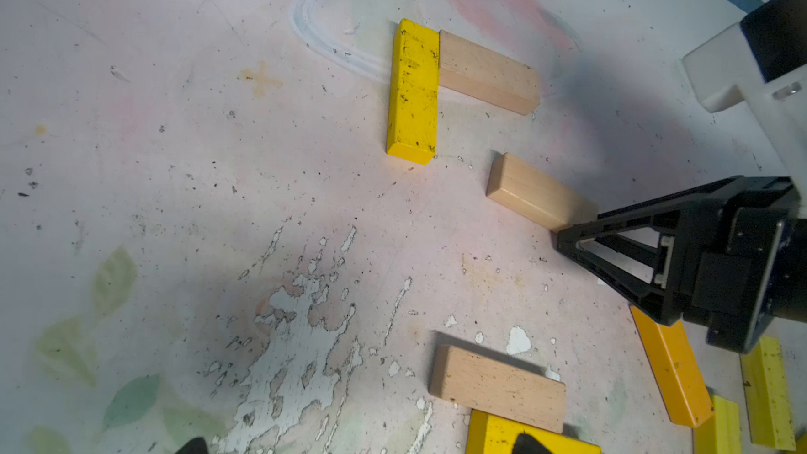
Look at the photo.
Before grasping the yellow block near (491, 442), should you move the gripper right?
Yes.

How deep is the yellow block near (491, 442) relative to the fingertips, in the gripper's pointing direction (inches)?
2.0 in ahead.

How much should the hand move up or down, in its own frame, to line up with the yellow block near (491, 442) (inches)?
You'd move 3.0 in down.

